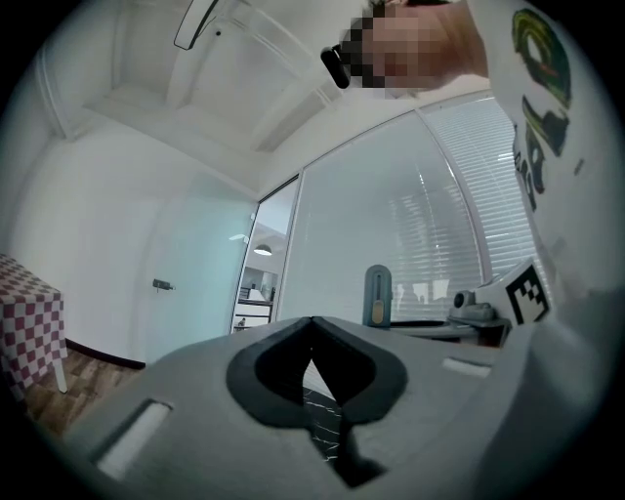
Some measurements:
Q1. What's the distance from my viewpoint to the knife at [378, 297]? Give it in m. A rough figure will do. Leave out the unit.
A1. 0.14

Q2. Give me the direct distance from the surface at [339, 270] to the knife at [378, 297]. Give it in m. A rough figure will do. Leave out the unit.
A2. 0.66

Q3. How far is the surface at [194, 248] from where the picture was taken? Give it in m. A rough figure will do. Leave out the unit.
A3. 1.40

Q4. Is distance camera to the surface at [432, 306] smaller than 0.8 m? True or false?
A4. true

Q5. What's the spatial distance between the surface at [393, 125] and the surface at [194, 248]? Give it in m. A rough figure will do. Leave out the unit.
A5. 2.19

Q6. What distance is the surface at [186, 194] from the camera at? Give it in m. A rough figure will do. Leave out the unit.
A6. 1.35

